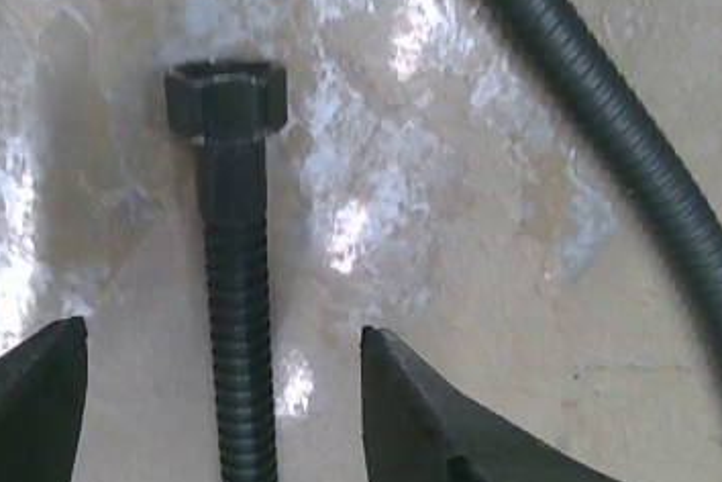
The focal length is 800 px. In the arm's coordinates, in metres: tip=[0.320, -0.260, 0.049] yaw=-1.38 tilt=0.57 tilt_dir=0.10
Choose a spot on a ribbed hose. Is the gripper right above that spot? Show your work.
Ribbed hose: at (235, 248)
Where the gripper would land: (218, 295)
Error right in the image ≈ 0.003 m
Error up in the image ≈ 0.011 m
Image right, in the arm's axes = (cos(yaw), sin(yaw)) = (cos(-1.38), sin(-1.38)) = (0.190, -0.982)
Image up, in the arm's axes = (-sin(yaw), cos(yaw)) = (0.982, 0.190)
Move = error right · image right + error up · image up = 0.003 · (0.190, -0.982) + 0.011 · (0.982, 0.190) = (0.011, -0.001) m
Target = tip + move = (0.320, -0.260) + (0.011, -0.001) = (0.331, -0.261) m
Length of the move = √(0.011² + (-0.001)²) = 0.011 m
Lined up (within 0.02 m)? 0.011 < 0.02, so yes
